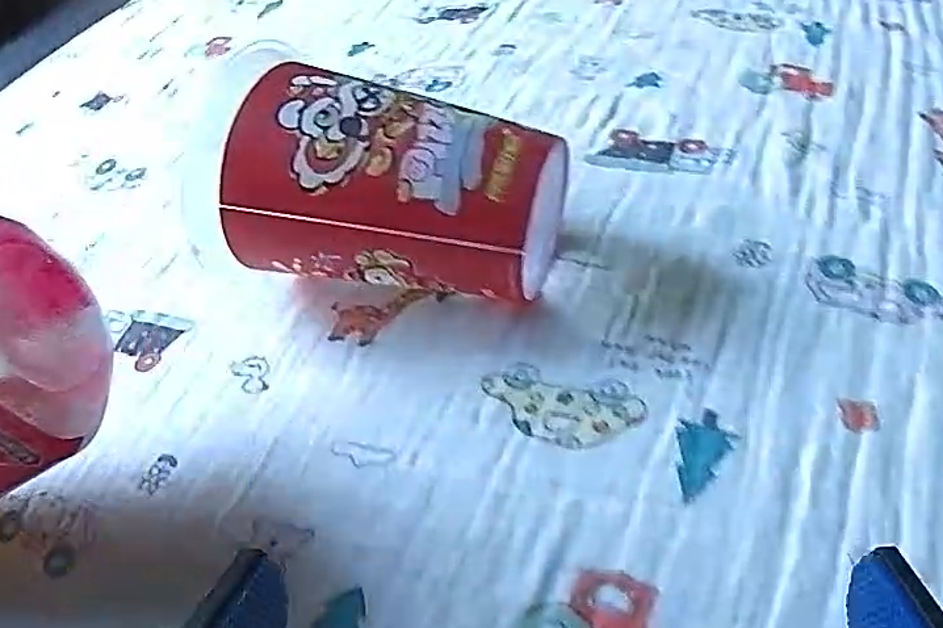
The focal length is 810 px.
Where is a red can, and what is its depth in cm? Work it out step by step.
Location: (361, 180)
Opposite edges: (376, 283), (406, 91)
Span in pixels = sqrt((406 - 376)^2 + (283 - 91)^2) = 194 px
Physical span: about 6.3 cm
Distance from the camera = focal length * physical span / span in pixels = 810 * 6.3 / 194 = 26.3 cm
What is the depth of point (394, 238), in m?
0.24
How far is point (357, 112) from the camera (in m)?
0.24
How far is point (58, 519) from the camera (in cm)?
23.0
